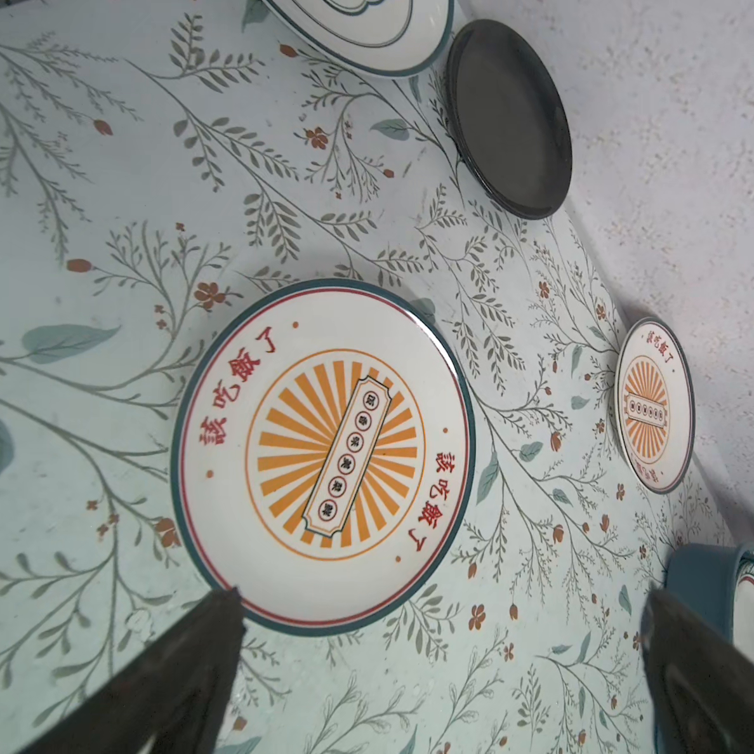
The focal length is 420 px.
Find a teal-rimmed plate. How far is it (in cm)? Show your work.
Location: (325, 438)
Edges: (179, 413), (465, 501)
Span in the image = sqrt((465 - 179)^2 + (501 - 413)^2) = 299 px
Real span: about 17.6 cm
Depth = focal length * real span / span in the image = 420 * 17.6 / 299 = 24.7 cm
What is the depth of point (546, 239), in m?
0.39
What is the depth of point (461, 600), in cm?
30.1
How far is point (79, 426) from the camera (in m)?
0.18
